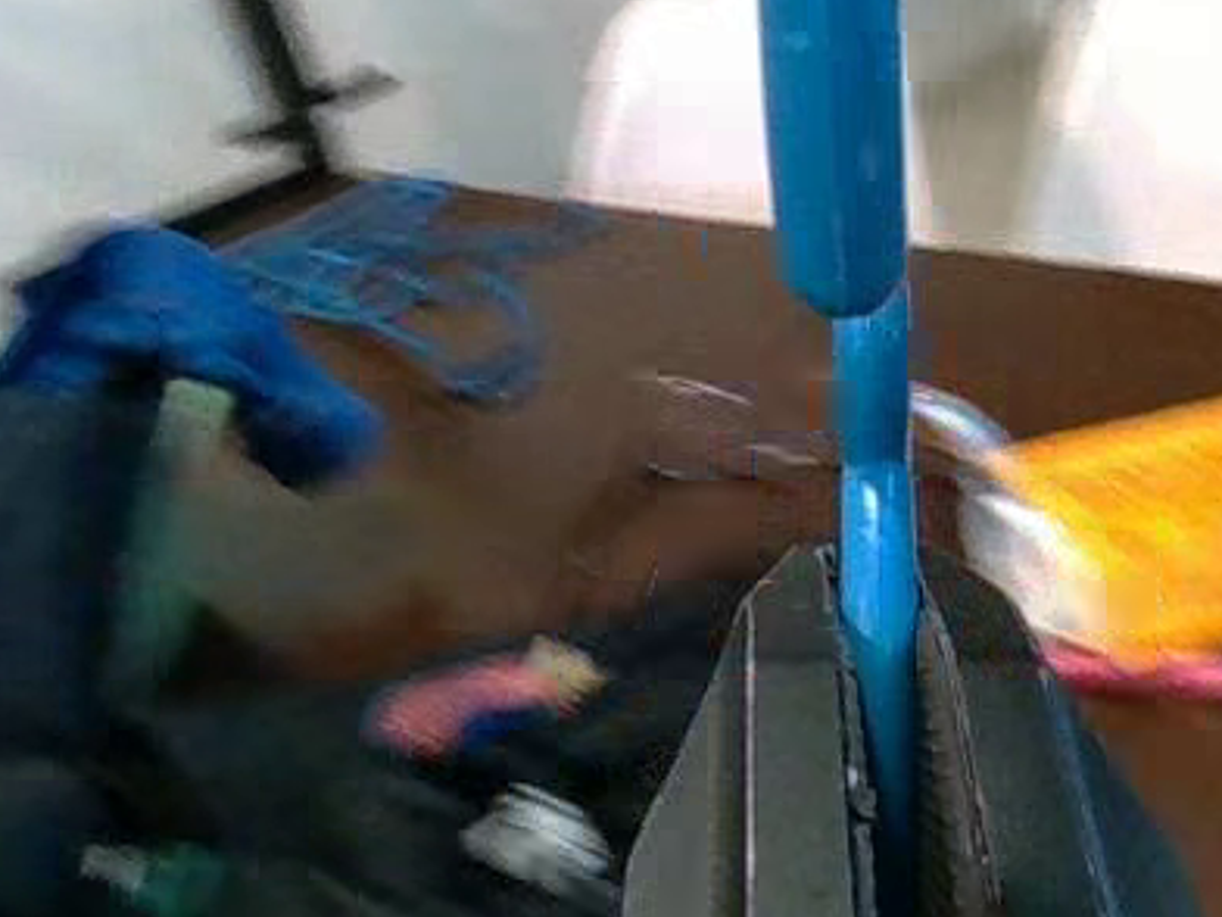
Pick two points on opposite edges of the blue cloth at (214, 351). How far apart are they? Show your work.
Actual span: about 13.0 cm
Edge pixels: (23, 287), (365, 403)
Span in the image = sqrt((365 - 23)^2 + (403 - 287)^2) = 361 px
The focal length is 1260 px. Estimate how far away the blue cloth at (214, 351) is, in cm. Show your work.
Distance = focal length * actual span / span in the image = 1260 * 13.0 / 361 = 45.4 cm
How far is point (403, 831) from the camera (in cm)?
28.4
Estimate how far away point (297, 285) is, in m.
0.78
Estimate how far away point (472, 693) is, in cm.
34.0
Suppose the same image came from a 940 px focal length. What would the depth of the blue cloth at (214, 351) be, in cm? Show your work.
Distance = focal length * actual span / span in the image = 940 * 13.0 / 361 = 33.9 cm
